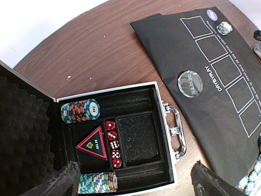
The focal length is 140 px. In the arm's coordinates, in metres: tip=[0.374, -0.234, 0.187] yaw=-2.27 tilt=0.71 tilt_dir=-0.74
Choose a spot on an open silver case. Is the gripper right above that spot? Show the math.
Open silver case: at (164, 132)
Where the gripper would land: (133, 152)
Error right in the image ~ 0.056 m
Error up in the image ~ 0.036 m
Image right, in the arm's axes = (cos(yaw), sin(yaw)) = (cos(-2.27), sin(-2.27)) = (-0.644, -0.765)
Image up, in the arm's axes = (-sin(yaw), cos(yaw)) = (0.765, -0.644)
Move = error right * image right + error up * image up = 0.056 * (-0.644, -0.765) + 0.036 * (0.765, -0.644) = (-0.009, -0.066) m
New position = tip + move = (0.374, -0.234) + (-0.009, -0.066) = (0.365, -0.300) m
Distance to move = sqrt((-0.009)**2 + (-0.066)**2) = 0.067 m
Lined up (within 0.02 m)? 0.067 >= 0.02, so no
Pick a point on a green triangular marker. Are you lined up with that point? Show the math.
Green triangular marker: at (94, 143)
Where the gripper would land: (133, 152)
Error right in the image ~ -0.077 m
Error up in the image ~ 0.016 m
Image right, in the arm's axes = (cos(yaw), sin(yaw)) = (cos(-2.27), sin(-2.27)) = (-0.644, -0.765)
Image up, in the arm's axes = (-sin(yaw), cos(yaw)) = (0.765, -0.644)
Move = error right * image right + error up * image up = -0.077 * (-0.644, -0.765) + 0.016 * (0.765, -0.644) = (0.062, 0.049) m
New position = tip + move = (0.374, -0.234) + (0.062, 0.049) = (0.436, -0.185) m
Distance to move = sqrt(0.062**2 + 0.049**2) = 0.079 m
Lined up (within 0.02 m)? 0.079 >= 0.02, so no
